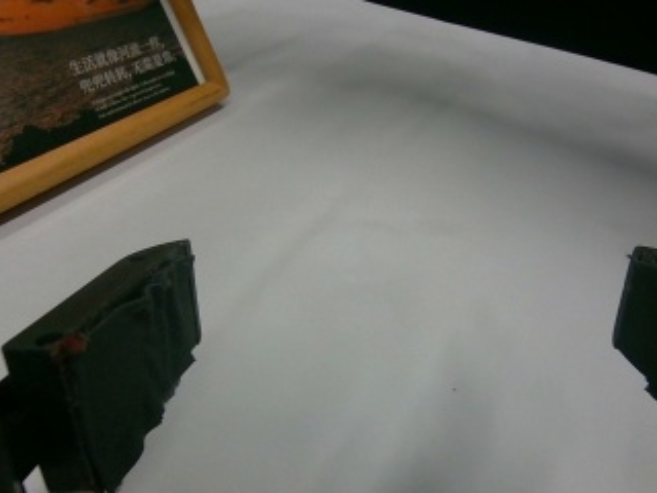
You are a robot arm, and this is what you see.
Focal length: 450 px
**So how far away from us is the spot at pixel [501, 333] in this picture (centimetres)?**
18.0 centimetres.

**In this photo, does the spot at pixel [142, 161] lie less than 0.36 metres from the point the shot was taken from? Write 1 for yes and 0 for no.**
1

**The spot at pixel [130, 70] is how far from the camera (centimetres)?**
25.6 centimetres.

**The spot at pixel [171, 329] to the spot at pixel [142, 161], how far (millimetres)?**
205 millimetres.

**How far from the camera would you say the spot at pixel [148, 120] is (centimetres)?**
26.3 centimetres.

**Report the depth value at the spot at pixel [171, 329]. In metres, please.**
0.080 metres.

